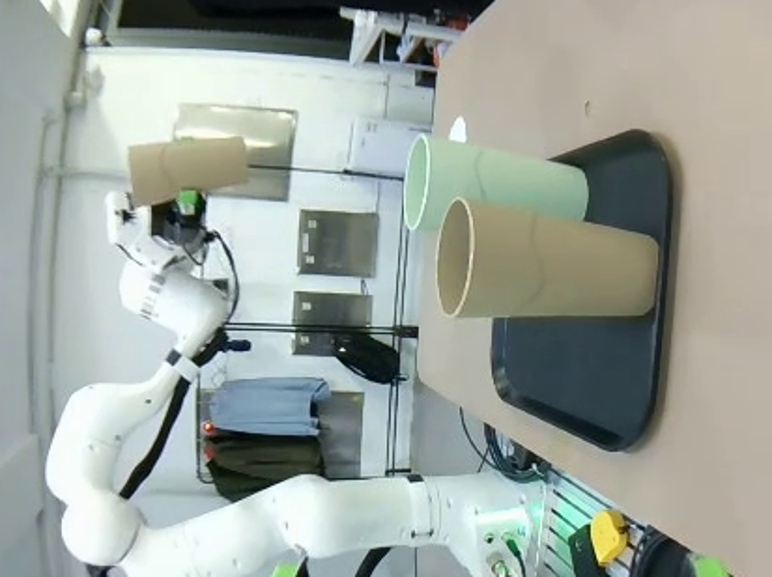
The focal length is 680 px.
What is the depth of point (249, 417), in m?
3.93
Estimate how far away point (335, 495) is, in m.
0.96
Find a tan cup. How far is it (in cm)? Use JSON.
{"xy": [507, 262], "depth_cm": 44.0}
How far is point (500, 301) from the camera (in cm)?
45.3
